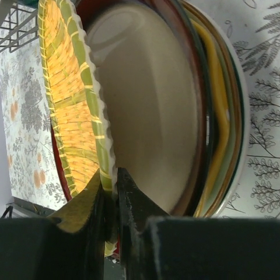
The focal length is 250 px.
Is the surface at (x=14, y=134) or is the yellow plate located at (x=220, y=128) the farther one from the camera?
surface at (x=14, y=134)

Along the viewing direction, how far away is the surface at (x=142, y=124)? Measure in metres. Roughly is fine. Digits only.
0.17

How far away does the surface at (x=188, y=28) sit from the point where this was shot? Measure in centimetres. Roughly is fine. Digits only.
12

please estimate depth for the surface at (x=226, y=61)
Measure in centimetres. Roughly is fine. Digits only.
14

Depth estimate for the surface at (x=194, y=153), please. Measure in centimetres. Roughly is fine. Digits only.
13

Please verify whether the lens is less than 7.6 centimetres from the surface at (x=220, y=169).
No.

